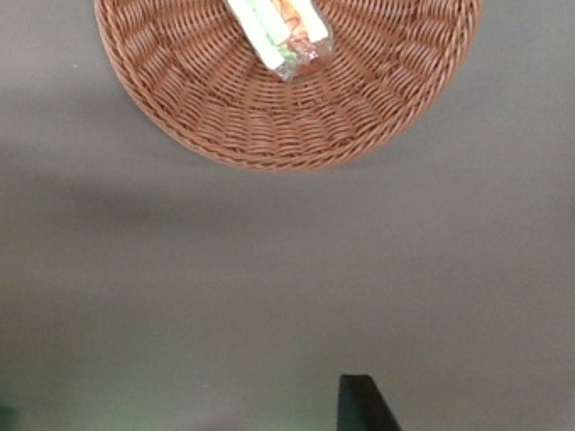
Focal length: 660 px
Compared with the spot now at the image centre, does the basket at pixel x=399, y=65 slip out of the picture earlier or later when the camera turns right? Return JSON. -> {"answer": "later"}
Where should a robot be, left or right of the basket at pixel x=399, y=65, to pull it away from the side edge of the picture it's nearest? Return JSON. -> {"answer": "left"}
